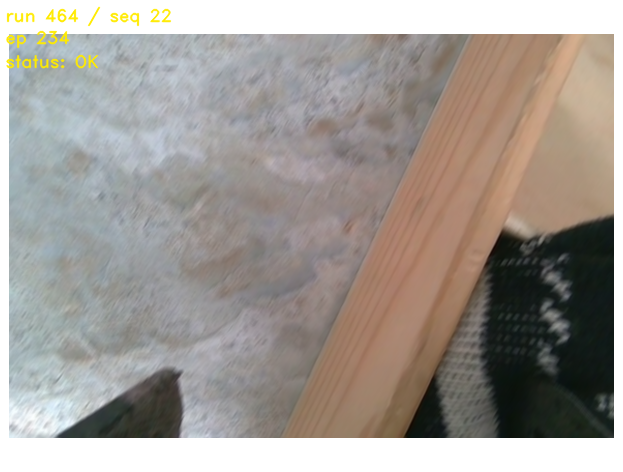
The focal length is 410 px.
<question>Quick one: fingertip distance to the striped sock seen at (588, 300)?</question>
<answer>5.5 centimeters.</answer>
